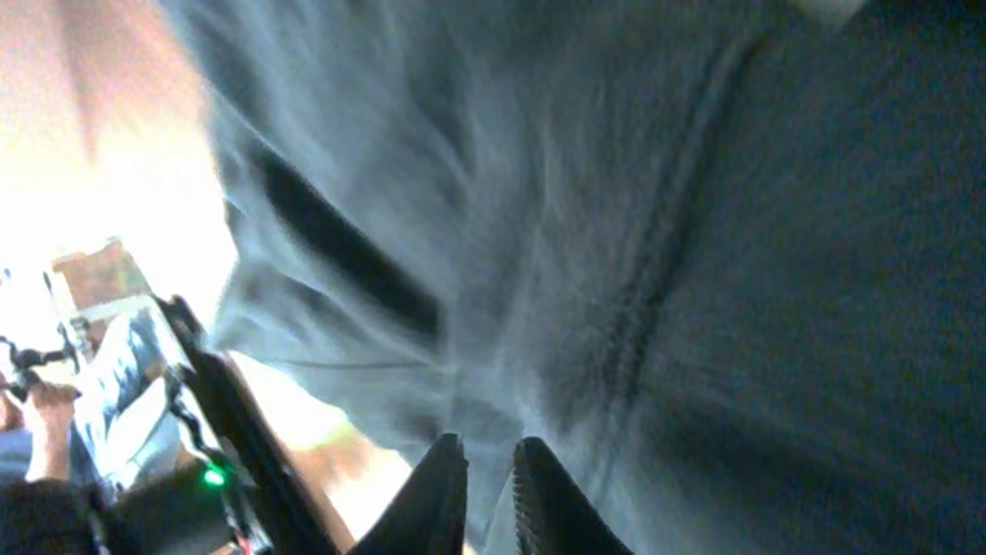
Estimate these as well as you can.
<question>Find the left/right offset of the cloth at pixel 607,215 relative to the tips of the gripper. Use centimeters.</question>
<answer>right 2.5 centimeters</answer>
<question>depth from camera for the cloth at pixel 607,215
Use centimeters.</question>
<answer>approx. 10.6 centimeters</answer>
<question>In the image seen by the wrist camera, must the arm shift upward or downward to aim at the cloth at pixel 607,215?</question>
<answer>up</answer>
